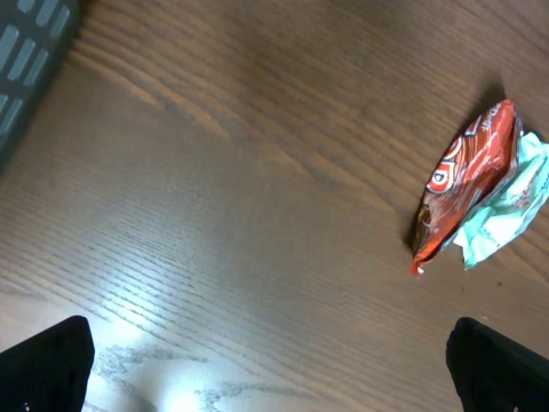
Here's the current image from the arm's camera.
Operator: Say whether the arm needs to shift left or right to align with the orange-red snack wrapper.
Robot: Right
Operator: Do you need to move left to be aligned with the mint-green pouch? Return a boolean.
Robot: False
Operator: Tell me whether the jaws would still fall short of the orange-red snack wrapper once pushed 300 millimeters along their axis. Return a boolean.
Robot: False
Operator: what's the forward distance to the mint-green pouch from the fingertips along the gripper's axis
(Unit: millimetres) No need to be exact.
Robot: Approximately 196 millimeters
